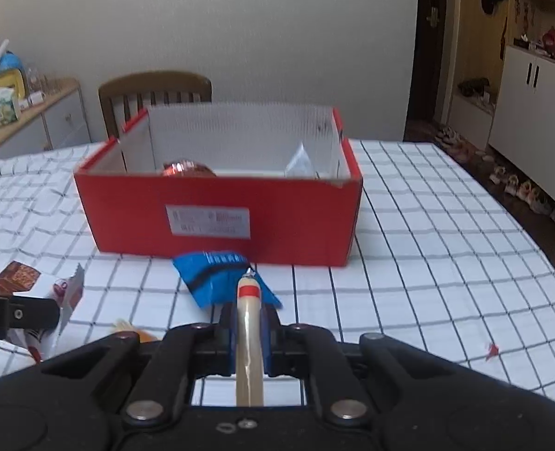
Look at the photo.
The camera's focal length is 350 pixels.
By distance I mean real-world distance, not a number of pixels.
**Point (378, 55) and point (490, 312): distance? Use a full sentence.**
Between point (378, 55) and point (490, 312), the distance is 109.7 centimeters.

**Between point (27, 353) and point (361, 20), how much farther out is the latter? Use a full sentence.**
Compared with point (27, 353), point (361, 20) is farther from the lens by 80.3 centimeters.

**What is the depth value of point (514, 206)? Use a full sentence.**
In this image, the depth of point (514, 206) is roughly 184.7 centimeters.

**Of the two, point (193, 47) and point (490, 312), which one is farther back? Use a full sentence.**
When point (193, 47) and point (490, 312) are compared by camera distance, the farther is point (193, 47).

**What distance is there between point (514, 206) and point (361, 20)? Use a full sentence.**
The 3D distance between point (514, 206) and point (361, 20) comes to 158.6 centimeters.

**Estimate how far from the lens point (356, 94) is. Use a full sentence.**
The distance between the camera and point (356, 94) comes out to 120.8 centimeters.

